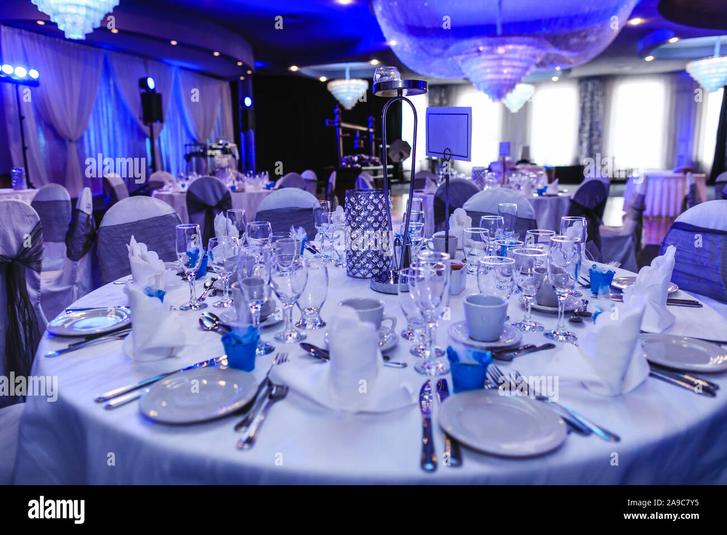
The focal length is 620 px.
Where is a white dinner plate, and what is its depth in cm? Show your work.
Location: (501, 423)
Edge pixels: (439, 412), (566, 435)
Apparent size = √((566 − 439)² + (435 − 412)²) = 129 px
Physical size ≈ 16.4 cm
Distance = focal length × physical size ÷ apparent size = 620 × 16.4 ÷ 129 = 78.8 cm
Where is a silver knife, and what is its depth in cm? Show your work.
Location: (155, 379)
Edge pixels: (94, 399), (226, 356)
Apparent size = √((226 − 94)² + (399 − 356)²) = 139 px
Physical size ≈ 19.9 cm
Distance = focal length × physical size ÷ apparent size = 620 × 19.9 ÷ 139 = 88.8 cm
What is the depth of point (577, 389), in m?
0.891
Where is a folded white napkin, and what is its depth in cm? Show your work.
Location: (348, 372)
Edge pixels: (273, 366), (414, 388)
Apparent size = √((414 − 273)² + (388 − 366)²) = 143 px
Physical size ≈ 19.2 cm
Distance = focal length × physical size ÷ apparent size = 620 × 19.2 ÷ 143 = 83.2 cm
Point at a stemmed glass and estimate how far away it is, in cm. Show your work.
Location: (430, 309)
Edge pixels: (430, 263), (432, 374)
Apparent size = √((432 − 430)² + (374 − 263)²) = 111 px
Physical size ≈ 17.0 cm
Distance = focal length × physical size ÷ apparent size = 620 × 17.0 ÷ 111 = 95.0 cm
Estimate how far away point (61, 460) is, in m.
0.938
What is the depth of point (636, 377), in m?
0.881
